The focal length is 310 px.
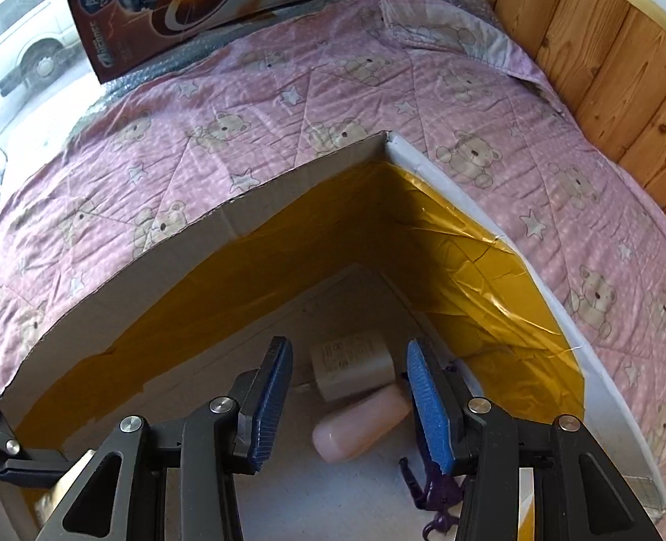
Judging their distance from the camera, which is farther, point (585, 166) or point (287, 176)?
point (585, 166)

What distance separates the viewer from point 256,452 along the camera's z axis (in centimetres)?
6.8

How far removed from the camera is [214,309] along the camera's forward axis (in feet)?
0.496

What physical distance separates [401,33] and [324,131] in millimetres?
216

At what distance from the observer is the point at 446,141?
0.900 ft

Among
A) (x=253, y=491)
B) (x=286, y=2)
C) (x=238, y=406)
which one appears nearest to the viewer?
(x=238, y=406)

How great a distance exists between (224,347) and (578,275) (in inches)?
11.49

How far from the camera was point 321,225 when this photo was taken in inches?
5.72

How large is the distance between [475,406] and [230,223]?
10.1cm

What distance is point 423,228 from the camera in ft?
0.430

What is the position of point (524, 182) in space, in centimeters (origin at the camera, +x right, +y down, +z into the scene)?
(18.3, -8.4, 25.3)

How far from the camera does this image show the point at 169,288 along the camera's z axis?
116mm

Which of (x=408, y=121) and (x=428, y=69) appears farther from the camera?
(x=428, y=69)

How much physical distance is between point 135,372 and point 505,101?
443mm

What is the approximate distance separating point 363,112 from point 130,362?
29.6 centimetres

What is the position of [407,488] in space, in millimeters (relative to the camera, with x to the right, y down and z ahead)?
(45, 137, 159)

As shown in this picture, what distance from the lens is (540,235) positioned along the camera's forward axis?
0.232 metres

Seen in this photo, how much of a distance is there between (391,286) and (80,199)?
33.8 cm

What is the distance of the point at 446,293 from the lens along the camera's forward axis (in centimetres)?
14.5

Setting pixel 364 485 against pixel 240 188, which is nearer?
pixel 364 485

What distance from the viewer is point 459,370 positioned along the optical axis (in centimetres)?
18.1

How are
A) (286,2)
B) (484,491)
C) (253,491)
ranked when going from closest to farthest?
(484,491) < (253,491) < (286,2)

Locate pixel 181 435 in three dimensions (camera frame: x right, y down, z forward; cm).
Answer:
(-4.1, 4.5, 7.0)
